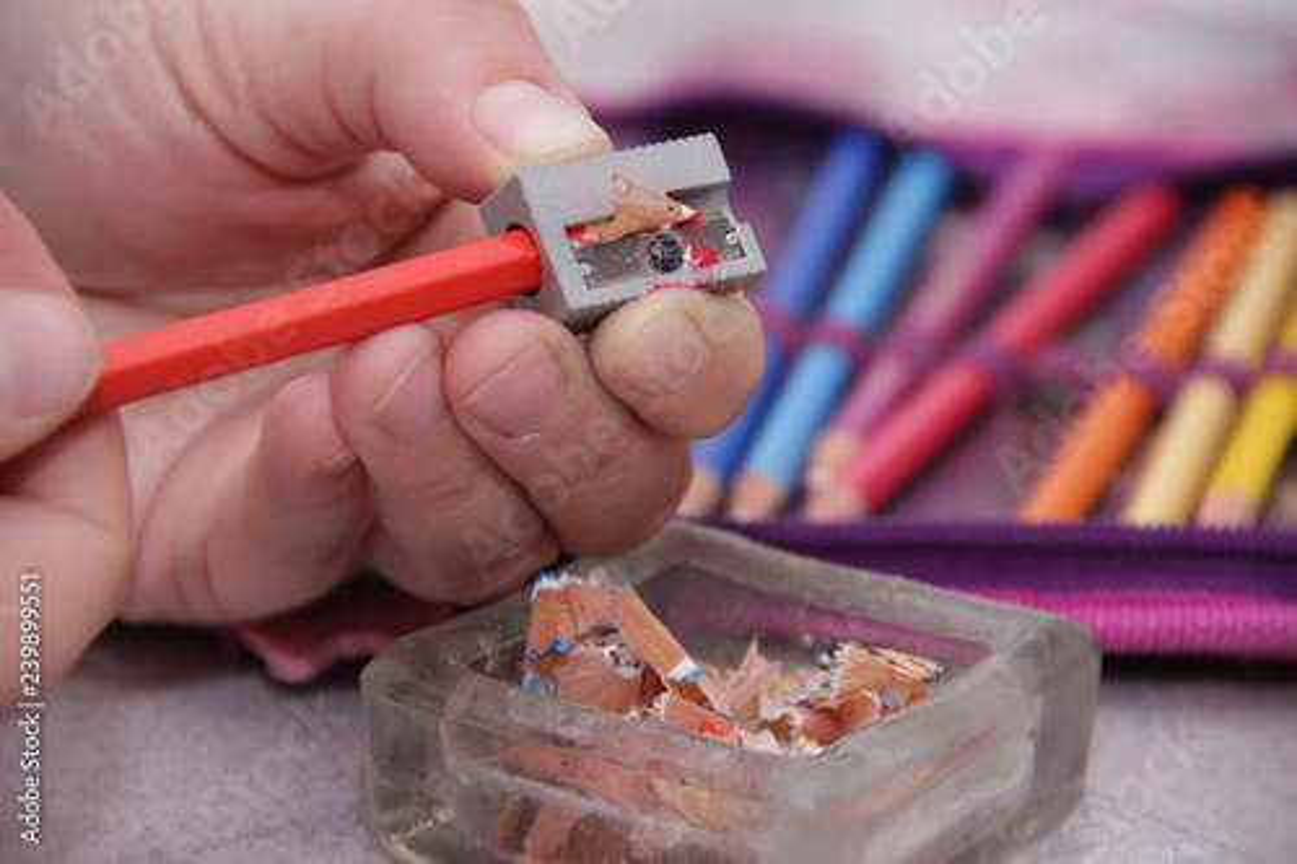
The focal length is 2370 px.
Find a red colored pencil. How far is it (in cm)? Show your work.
Location: (315, 320)
Endpoints: (81, 408), (538, 252)
Span in pixels = √((538 − 81)² + (408 − 252)²) = 483 px
Actual span ≈ 4.5 cm
Distance = focal length × actual span / span in pixels = 2370 × 4.5 / 483 = 22.1 cm
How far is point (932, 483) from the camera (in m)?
0.316
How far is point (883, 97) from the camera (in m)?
0.358
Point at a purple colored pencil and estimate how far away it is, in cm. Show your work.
Location: (940, 310)
Endpoints: (808, 486), (1059, 151)
Span in pixels = √((1059 − 808)² + (486 − 151)²) = 419 px
Actual span ≈ 5.9 cm
Distance = focal length × actual span / span in pixels = 2370 × 5.9 / 419 = 33.4 cm
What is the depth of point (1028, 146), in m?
0.352
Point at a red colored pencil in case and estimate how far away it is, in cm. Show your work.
Location: (999, 351)
Endpoints: (815, 520), (1171, 190)
Span in pixels = √((1171 − 815)² + (520 − 190)²) = 485 px
Actual span ≈ 6.6 cm
Distance = focal length × actual span / span in pixels = 2370 × 6.6 / 485 = 32.3 cm
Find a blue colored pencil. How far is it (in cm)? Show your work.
Location: (795, 299)
Endpoints: (696, 512), (862, 133)
Span in pixels = √((862 − 696)² + (512 − 133)²) = 414 px
Actual span ≈ 6.0 cm
Distance = focal length × actual span / span in pixels = 2370 × 6.0 / 414 = 34.3 cm
